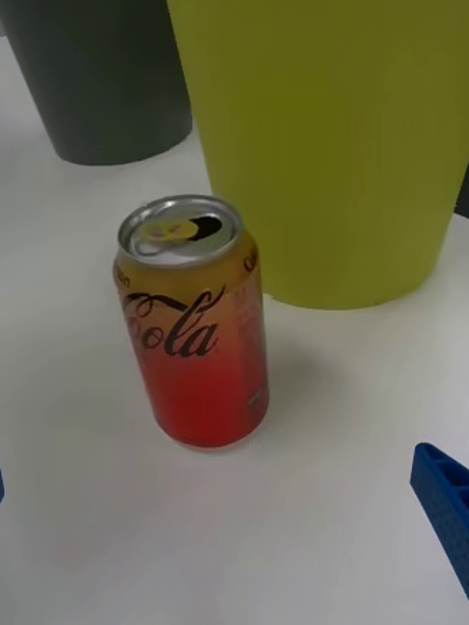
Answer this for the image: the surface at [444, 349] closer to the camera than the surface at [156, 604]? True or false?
False
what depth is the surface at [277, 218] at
13.7 inches
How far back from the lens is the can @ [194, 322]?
9.6 inches
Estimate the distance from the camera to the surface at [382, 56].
10.1 inches
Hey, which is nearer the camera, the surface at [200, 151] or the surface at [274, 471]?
The surface at [274, 471]
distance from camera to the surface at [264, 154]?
12.4 inches
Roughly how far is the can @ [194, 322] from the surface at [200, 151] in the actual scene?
15.3 inches
